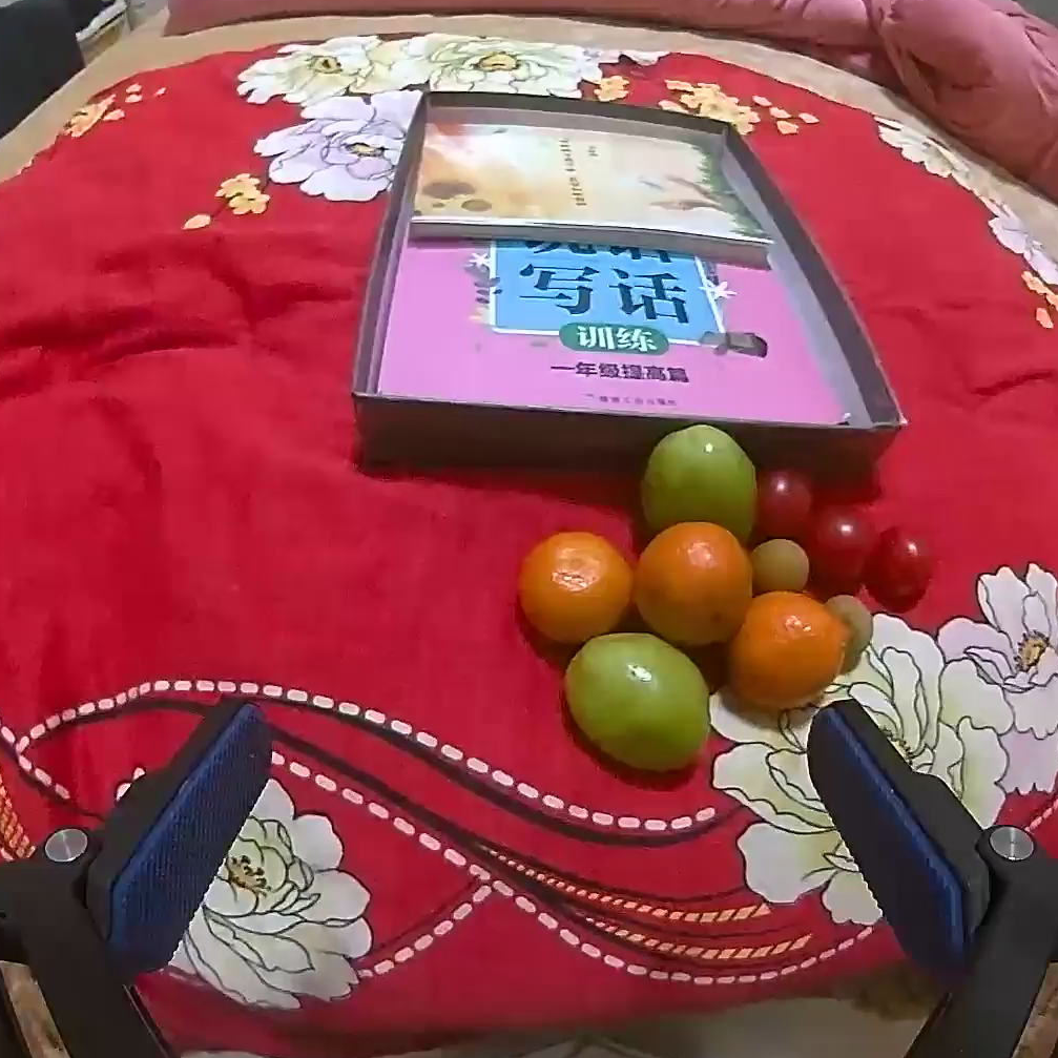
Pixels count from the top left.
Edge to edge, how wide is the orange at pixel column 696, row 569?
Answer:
3.9 cm
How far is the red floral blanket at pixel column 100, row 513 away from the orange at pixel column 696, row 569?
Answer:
22.9 cm
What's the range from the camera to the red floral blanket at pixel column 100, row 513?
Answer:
21.7 cm
